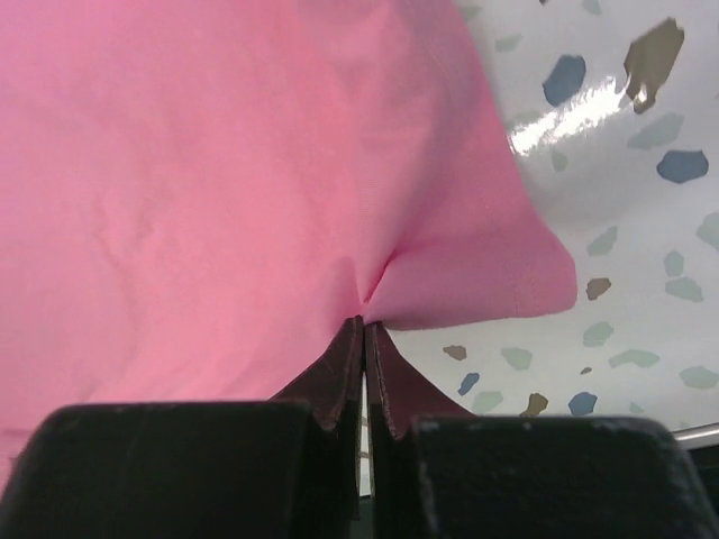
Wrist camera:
* **more distant of point <235, 352> / point <371, 357>:** point <235, 352>
* **foreground pick, point <254, 340> vs point <380, 46>:** point <380, 46>
* **range to point <12, 212>:** 0.216 m
* **estimated depth of point <671, 197>:** 0.156 m
* **point <173, 450> depth:** 0.032 m
